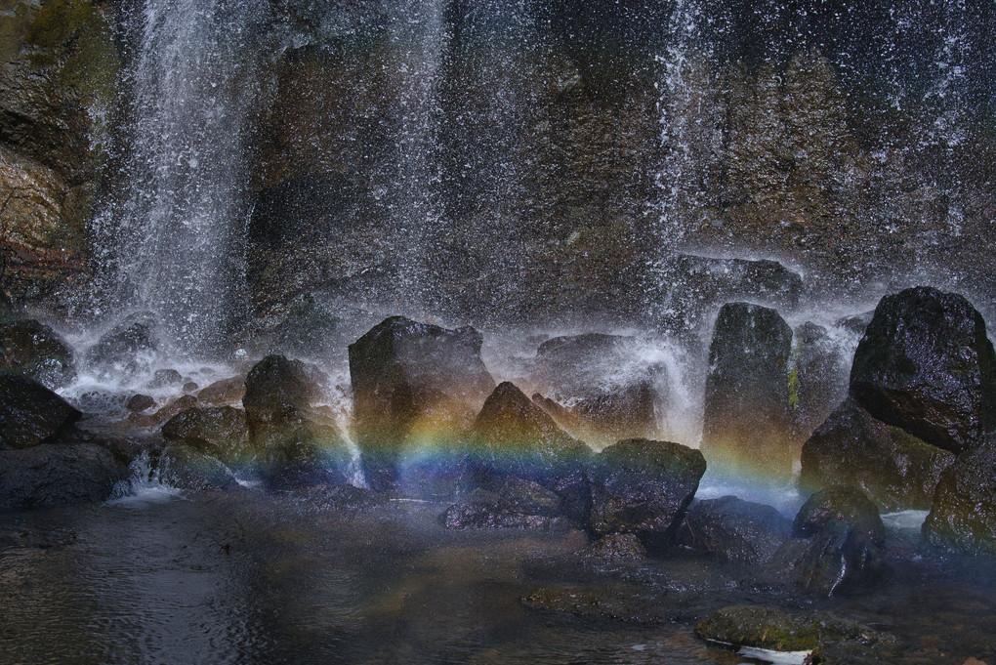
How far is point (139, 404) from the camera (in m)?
9.367
